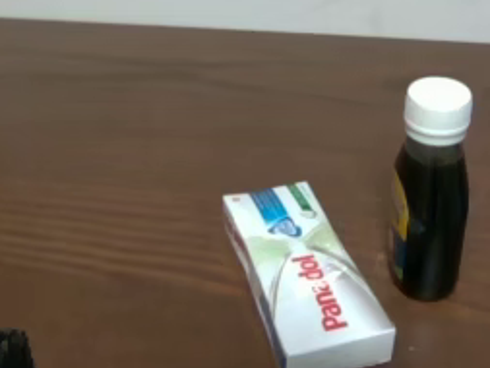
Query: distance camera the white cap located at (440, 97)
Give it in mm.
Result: around 276 mm
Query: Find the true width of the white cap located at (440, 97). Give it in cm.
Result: around 2.8 cm
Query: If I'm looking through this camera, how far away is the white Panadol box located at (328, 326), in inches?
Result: around 10.8 in
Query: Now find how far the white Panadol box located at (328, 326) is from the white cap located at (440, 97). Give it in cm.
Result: around 11.1 cm
